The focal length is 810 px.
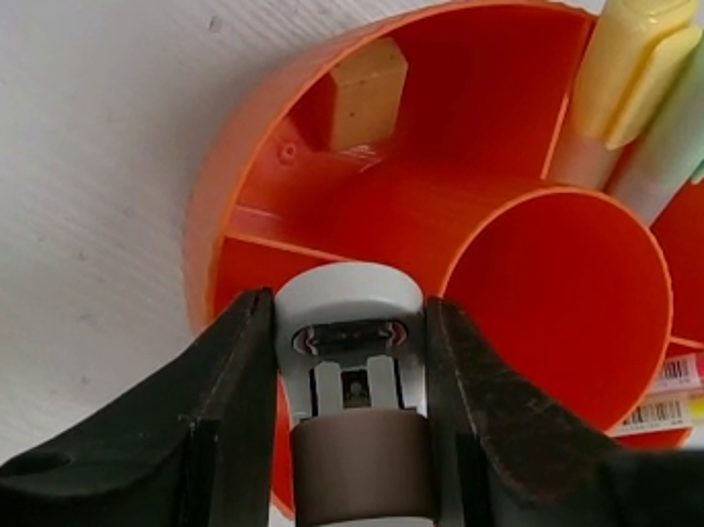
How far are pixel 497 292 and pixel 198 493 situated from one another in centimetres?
16.7

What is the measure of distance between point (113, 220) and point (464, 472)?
0.211 metres

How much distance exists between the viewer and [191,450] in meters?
0.080

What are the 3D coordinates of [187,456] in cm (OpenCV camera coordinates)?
(-1.6, 1.8, 7.8)

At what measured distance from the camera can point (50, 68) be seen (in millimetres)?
244

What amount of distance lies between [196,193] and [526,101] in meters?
0.100

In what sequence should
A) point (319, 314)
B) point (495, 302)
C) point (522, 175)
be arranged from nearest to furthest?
point (319, 314) < point (522, 175) < point (495, 302)

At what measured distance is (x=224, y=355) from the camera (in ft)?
0.358

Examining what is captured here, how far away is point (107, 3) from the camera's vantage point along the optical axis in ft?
0.804

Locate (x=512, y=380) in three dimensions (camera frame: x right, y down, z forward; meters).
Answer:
(0.019, 0.014, 0.097)

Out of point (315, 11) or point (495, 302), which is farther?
point (315, 11)

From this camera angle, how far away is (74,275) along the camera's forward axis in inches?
10.16

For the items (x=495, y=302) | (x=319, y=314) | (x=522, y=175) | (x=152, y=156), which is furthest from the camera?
(x=152, y=156)

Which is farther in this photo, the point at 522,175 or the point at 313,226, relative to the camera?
the point at 313,226

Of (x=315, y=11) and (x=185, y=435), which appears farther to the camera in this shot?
(x=315, y=11)

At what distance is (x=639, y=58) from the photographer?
0.173 meters

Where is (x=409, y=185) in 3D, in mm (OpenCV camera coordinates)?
(16, -21, 217)

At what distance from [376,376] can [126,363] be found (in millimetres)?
156

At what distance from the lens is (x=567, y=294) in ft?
0.685

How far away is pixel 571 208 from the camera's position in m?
0.181

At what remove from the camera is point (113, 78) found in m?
0.250

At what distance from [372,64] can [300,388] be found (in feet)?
0.345

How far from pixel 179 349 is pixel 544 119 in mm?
145
